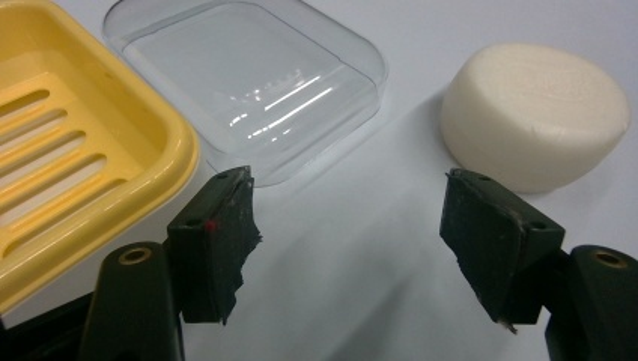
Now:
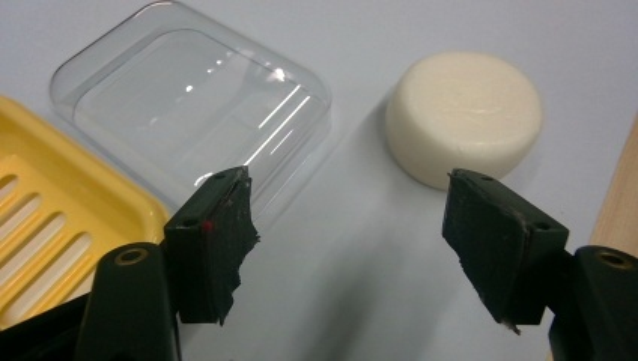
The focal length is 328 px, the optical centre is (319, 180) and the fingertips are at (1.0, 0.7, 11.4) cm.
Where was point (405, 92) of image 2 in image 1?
[473, 68]
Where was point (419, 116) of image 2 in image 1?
[487, 91]
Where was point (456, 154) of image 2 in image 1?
[529, 133]
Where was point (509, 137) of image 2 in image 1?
[593, 126]
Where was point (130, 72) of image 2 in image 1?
[185, 28]
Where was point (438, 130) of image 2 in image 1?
[510, 107]
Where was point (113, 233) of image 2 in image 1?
[131, 160]
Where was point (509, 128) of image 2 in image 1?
[592, 117]
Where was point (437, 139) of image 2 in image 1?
[507, 115]
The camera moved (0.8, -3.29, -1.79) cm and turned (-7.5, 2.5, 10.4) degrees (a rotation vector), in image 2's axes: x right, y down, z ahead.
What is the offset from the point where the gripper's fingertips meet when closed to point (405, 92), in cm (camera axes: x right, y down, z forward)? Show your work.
Match in image 1: (473, 68)
Lens distortion: small
With the camera's turn undone = (473, 68) rotated by (7.5, -2.5, -10.4) degrees = (437, -6)
Parallax in y = -6 - 92 = -98 px
Pixels from centre = -6 - 180 = -186 px
Depth = (focal length * move down - pixels from centre * move ahead) / parallax = (328 * (-3.29) - (-186) * (-1.79)) / (-98) = (-1079.12 - 332.94) / (-98) = -1412.06 / (-98) = 14.4 cm
Right of the camera = (x - centre x) * depth / focal length = (405 - 319) * 14.4 / 328 = 3.8 cm
Down from the camera = (y - centre y) * depth / focal length = (92 - 180) * 14.4 / 328 = -3.9 cm
Offset = (right, down, depth) - fingertips = (3.8, -3.9, 14.4) - (1.0, 0.7, 11.4) = (2.8, -4.6, 3.0) cm
Between the fingers? no
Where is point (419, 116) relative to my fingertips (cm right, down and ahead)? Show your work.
Match in image 1: (487, 91)
Lens distortion: small
With the camera's turn undone = (487, 91) rotated by (7.5, -2.5, -10.4) degrees = (454, 16)
Parallax in y = 16 - 116 = -100 px
Pixels from centre = 16 - 180 = -164 px
Depth = (focal length * move down - pixels from centre * move ahead) / parallax = (328 * (-3.29) - (-164) * (-1.79)) / (-100) = (-1079.12 - 293.56) / (-100) = -1372.68 / (-100) = 13.7 cm
Right of the camera = (x - centre x) * depth / focal length = (419 - 319) * 13.7 / 328 = 4.2 cm
Down from the camera = (y - centre y) * depth / focal length = (116 - 180) * 13.7 / 328 = -2.7 cm
Offset = (right, down, depth) - fingertips = (4.2, -2.7, 13.7) - (1.0, 0.7, 11.4) = (3.2, -3.4, 2.3) cm
Between the fingers? no
